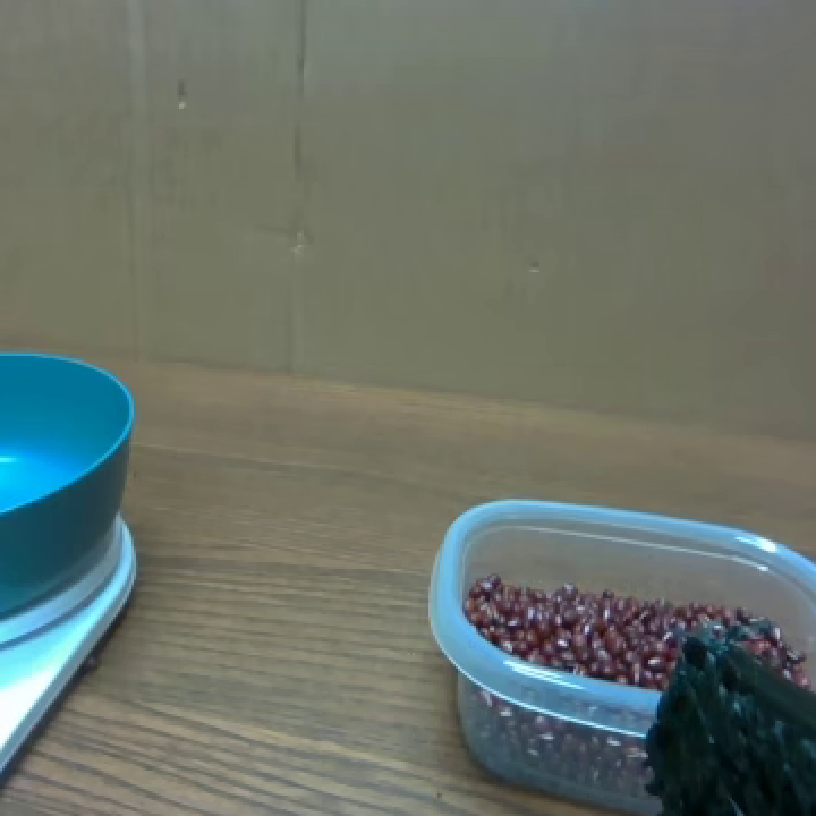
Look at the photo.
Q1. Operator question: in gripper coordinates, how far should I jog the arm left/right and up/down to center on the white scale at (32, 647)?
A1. left: 12.3 centimetres, down: 15.5 centimetres

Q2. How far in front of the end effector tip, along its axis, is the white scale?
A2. 17.1 centimetres

